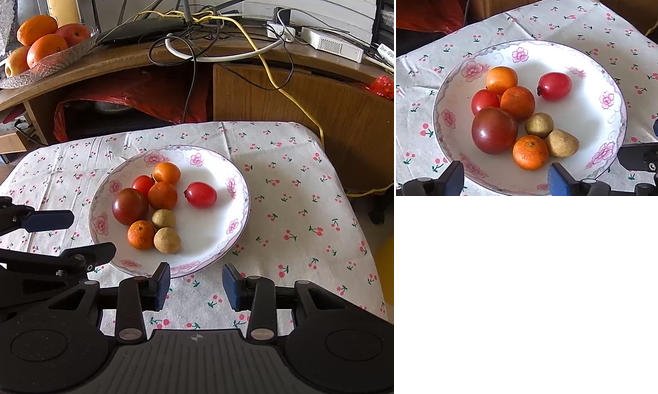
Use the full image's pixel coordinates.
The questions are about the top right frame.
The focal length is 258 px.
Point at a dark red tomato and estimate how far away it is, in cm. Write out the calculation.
Position in the image: (495, 130)
Edge pixels: (473, 120), (514, 143)
Size in the image = √((514 − 473)² + (143 − 120)²) = 47 px
True size ≈ 4.0 cm
Depth = focal length × true size ÷ size in the image = 258 × 4.0 ÷ 47 = 22.0 cm
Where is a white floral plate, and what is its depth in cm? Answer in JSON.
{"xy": [590, 117], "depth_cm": 25.0}
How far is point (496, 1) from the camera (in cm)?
37.3
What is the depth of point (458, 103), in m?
0.259
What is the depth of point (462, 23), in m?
0.463
